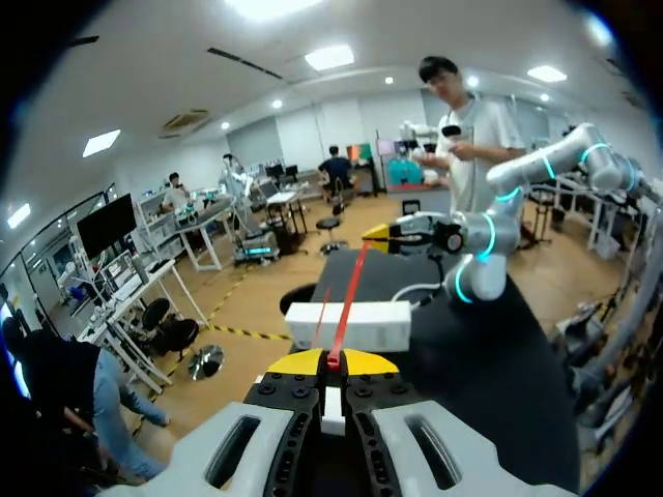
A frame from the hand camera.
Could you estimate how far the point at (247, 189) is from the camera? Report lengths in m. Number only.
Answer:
2.936
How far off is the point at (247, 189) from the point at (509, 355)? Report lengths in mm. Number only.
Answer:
3324
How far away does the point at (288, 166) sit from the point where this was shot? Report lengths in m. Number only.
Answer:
4.927
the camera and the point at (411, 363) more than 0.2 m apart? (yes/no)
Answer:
yes
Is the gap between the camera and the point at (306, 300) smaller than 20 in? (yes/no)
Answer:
no
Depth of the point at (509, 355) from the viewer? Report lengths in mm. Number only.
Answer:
356
